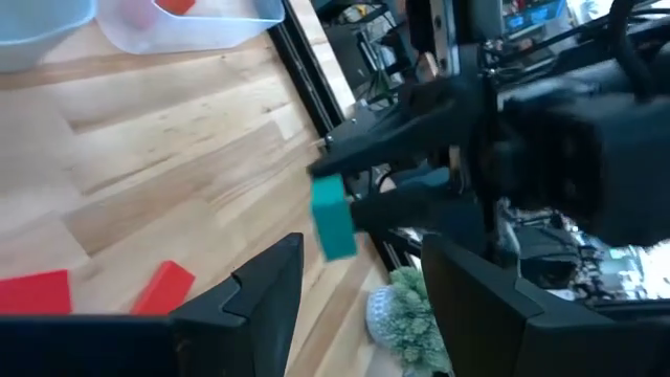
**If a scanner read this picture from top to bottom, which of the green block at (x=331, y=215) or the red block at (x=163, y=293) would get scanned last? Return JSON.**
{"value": "the red block"}

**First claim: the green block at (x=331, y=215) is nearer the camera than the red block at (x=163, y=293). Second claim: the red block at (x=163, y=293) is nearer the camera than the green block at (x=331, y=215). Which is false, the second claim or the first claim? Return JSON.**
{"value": "the second claim"}

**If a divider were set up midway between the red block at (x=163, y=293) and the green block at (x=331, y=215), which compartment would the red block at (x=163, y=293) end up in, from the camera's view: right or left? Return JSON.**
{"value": "left"}

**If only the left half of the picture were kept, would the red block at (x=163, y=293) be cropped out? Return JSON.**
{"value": "no"}

